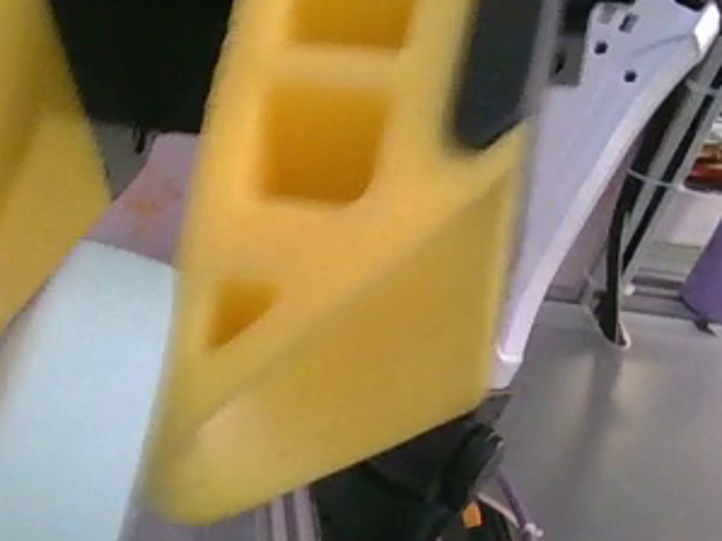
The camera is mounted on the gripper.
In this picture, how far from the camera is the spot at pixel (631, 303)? Depth: 87 cm.
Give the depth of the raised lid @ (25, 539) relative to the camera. Close to 5 cm.
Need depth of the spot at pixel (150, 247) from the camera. The spot at pixel (150, 247) sits about 79 cm away.
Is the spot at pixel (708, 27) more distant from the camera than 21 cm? Yes
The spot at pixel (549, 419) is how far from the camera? It's 71 cm away.
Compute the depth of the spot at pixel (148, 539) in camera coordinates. Somewhere near 51 cm.
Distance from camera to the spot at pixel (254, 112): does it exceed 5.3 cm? Yes
